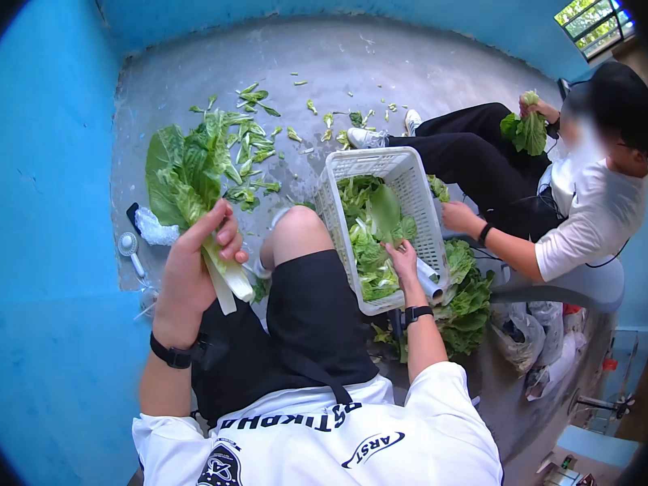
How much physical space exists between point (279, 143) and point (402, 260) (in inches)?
30.02

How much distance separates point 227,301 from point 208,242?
2.82 inches

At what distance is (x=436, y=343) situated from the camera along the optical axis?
43.0 cm

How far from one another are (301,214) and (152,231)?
74.1 centimetres

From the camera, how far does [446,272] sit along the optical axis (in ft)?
2.607

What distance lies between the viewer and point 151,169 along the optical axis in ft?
0.850

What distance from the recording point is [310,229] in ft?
1.432

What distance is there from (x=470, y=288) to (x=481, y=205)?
300 mm

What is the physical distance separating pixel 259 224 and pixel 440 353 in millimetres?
807

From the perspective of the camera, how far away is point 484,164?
672mm

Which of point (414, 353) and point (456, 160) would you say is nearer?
point (414, 353)

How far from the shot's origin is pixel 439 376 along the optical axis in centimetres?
32.8

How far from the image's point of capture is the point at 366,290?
2.894 feet

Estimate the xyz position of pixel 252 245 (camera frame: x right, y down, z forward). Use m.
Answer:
(-0.281, 0.011, 0.959)

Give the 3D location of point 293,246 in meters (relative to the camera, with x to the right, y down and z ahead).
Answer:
(-0.053, 0.005, 0.427)

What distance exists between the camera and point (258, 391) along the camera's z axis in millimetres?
388

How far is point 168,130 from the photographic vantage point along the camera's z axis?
0.816 feet

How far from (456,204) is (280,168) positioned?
28.04 inches

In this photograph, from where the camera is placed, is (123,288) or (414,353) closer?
(414,353)

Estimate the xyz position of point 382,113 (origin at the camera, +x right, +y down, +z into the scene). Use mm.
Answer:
(307, -682, 1157)
